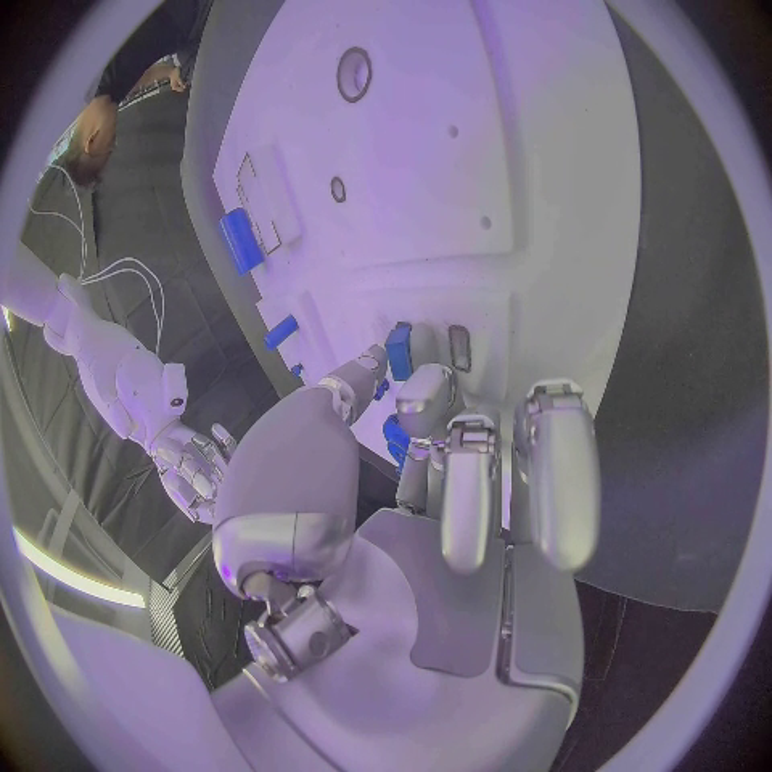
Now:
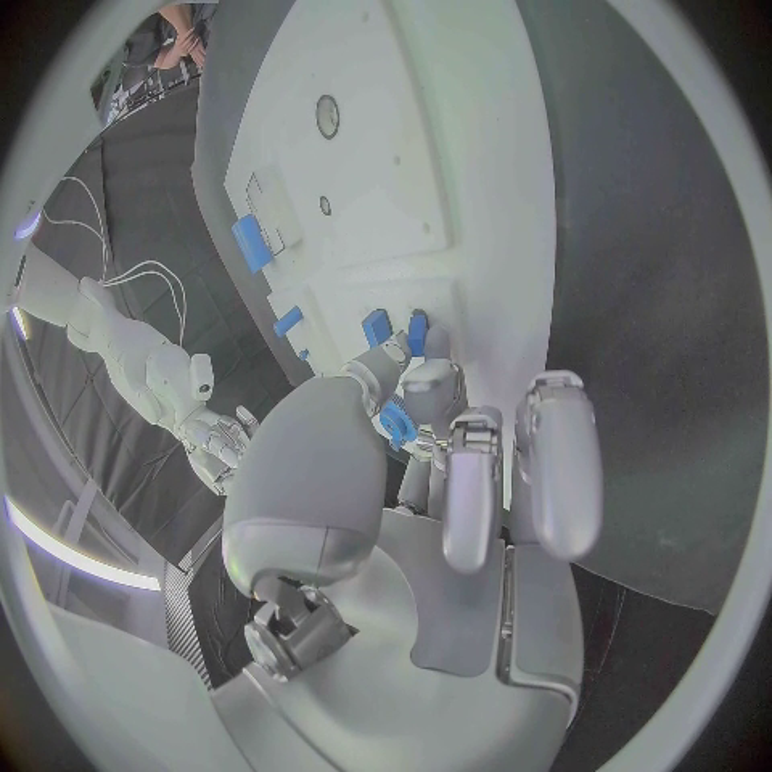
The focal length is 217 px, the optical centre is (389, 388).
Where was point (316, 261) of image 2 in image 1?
[318, 261]
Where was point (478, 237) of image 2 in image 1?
[549, 244]
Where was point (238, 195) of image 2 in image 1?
[228, 185]
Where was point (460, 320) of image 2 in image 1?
[511, 342]
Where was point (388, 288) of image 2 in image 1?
[417, 297]
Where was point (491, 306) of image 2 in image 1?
[552, 328]
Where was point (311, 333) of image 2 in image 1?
[307, 346]
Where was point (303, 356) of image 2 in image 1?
[296, 371]
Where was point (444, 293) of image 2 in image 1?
[498, 308]
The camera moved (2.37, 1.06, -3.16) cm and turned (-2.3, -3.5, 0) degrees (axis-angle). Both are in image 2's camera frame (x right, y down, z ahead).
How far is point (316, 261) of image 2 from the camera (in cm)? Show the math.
Same point in image 1: (318, 261)
Lens distortion: too large to triangulate
Estimated depth ≈ 19.2 cm
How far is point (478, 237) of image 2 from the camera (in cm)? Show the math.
Same point in image 1: (549, 244)
Lens distortion: too large to triangulate
Estimated depth ≈ 9.1 cm
